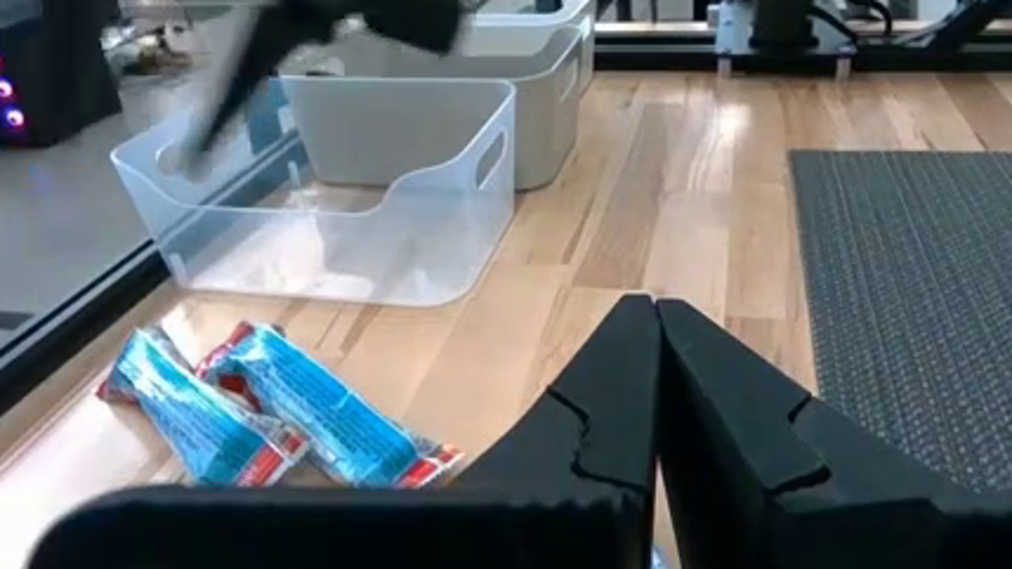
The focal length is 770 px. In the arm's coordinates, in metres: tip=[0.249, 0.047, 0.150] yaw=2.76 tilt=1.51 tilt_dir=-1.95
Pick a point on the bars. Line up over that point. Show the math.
Bars: pixel (272, 423)
Spot straight below the gripper: below the image
Gap right in the image ≈ -0.152 m
Gap up in the image ≈ 0.157 m
Image right, in the arm's axes = (cos(yaw), sin(yaw)) = (cos(2.76), sin(2.76)) = (-0.928, 0.372)
Image up, in the arm's axes = (-sin(yaw), cos(yaw)) = (-0.372, -0.928)
Move = gap right × image right + gap up × image up = -0.152 × (-0.928, 0.372) + 0.157 × (-0.372, -0.928) = (0.083, -0.202) m
Goal = tip + move = (0.249, 0.047) + (0.083, -0.202) = (0.332, -0.155) m
Distance to move = √(0.083² + (-0.202)²) = 0.218 m
Lined up before moving (within 0.02 m)? 0.218 ≥ 0.02, so no
